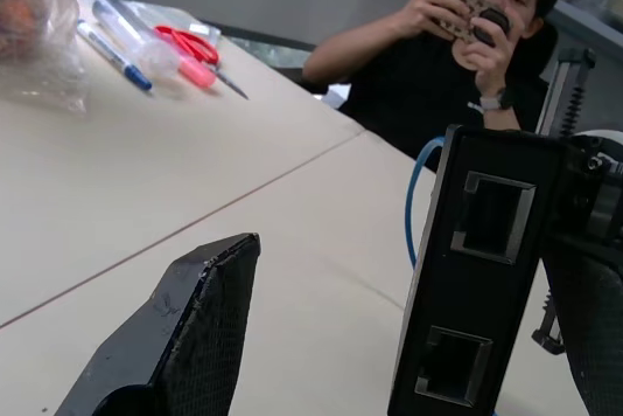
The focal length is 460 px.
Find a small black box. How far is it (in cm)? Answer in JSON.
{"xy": [478, 283], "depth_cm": 9.1}
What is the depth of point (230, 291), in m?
0.085
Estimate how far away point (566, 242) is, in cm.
9.7
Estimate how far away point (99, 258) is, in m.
0.264
